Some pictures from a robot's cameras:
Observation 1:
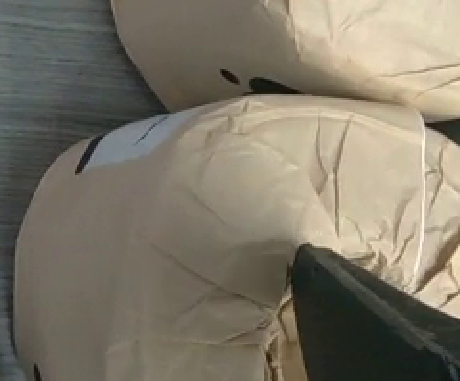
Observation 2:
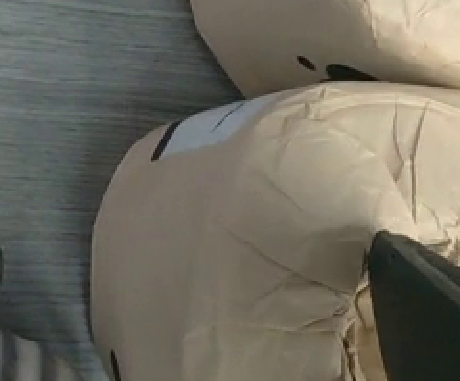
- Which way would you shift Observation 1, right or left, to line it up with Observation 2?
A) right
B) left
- A) right
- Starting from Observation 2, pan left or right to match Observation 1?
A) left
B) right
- B) right
